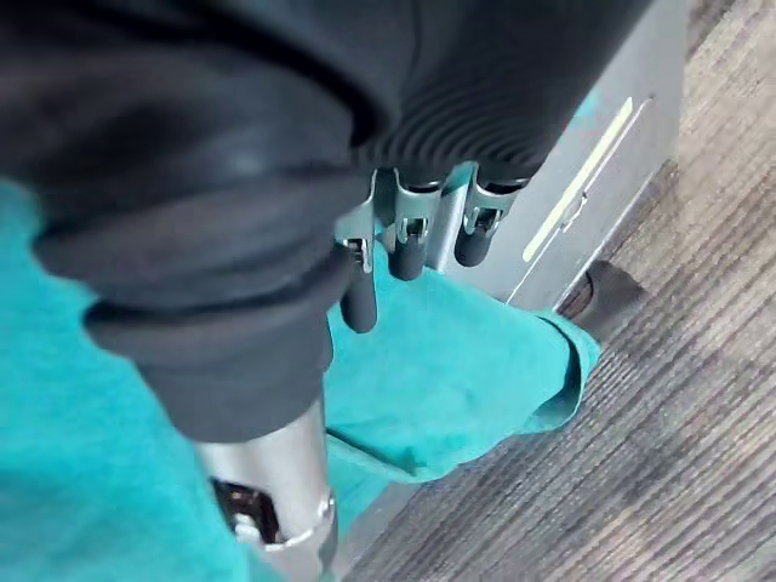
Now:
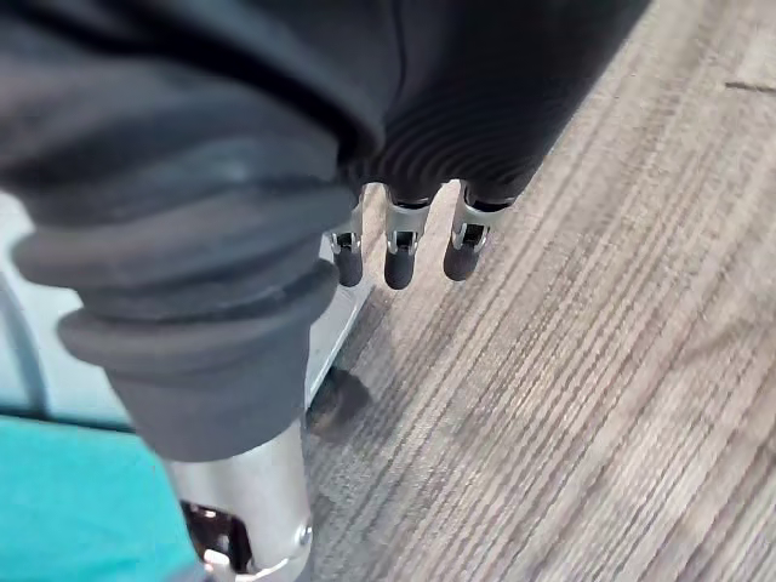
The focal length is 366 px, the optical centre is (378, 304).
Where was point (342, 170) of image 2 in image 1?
on the gripper
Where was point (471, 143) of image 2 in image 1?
on the gripper
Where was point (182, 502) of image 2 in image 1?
on the gripper
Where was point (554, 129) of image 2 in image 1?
on the gripper
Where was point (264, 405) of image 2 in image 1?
on the gripper
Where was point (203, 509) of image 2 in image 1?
on the gripper
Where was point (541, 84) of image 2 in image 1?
on the gripper
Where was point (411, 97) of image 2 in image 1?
on the gripper
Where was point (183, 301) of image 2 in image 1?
on the gripper
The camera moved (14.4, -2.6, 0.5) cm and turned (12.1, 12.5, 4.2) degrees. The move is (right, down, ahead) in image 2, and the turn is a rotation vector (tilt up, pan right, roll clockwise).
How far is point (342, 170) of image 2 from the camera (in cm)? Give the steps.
Match in image 1: it moves with the camera, so can't triangulate
Estimated depth ≈ 6.4 cm
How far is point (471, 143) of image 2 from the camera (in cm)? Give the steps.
Match in image 1: it moves with the camera, so can't triangulate
Estimated depth ≈ 7.8 cm
